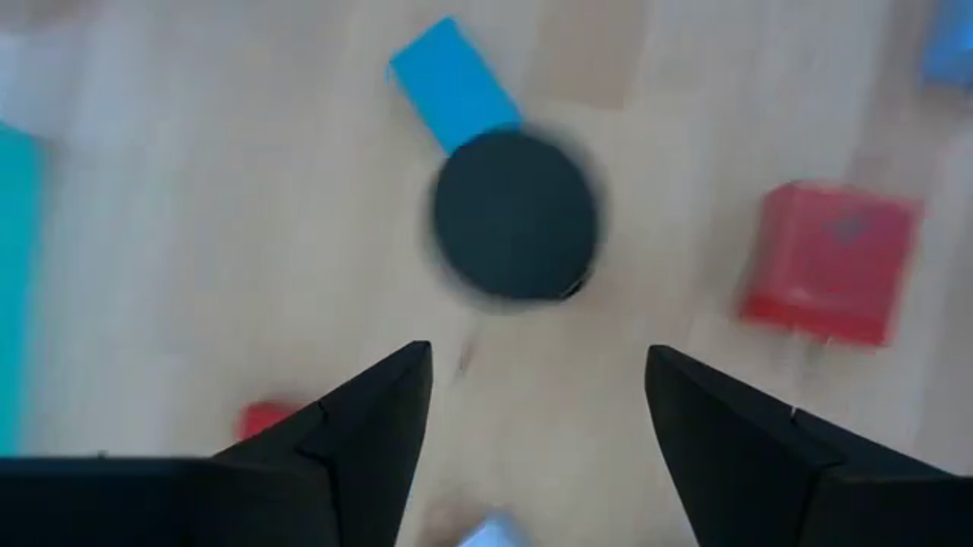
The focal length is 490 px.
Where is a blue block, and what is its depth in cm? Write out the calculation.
Location: (453, 84)
Opposite edges: (418, 115), (486, 67)
Span in the image = sqrt((486 - 418)^2 + (115 - 67)^2) = 83 px
Real span: about 3.7 cm
Distance = focal length * real span / span in the image = 490 * 3.7 / 83 = 21.8 cm
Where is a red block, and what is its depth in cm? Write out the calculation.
Location: (829, 262)
Opposite edges: (811, 336), (847, 186)
Span in the image = sqrt((847 - 811)^2 + (336 - 186)^2) = 154 px
Real span: about 5.8 cm
Distance = focal length * real span / span in the image = 490 * 5.8 / 154 = 18.5 cm
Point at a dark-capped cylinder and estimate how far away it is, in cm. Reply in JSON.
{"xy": [514, 213], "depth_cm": 12.6}
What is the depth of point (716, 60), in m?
0.21
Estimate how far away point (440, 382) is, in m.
0.23
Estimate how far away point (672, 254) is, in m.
0.21
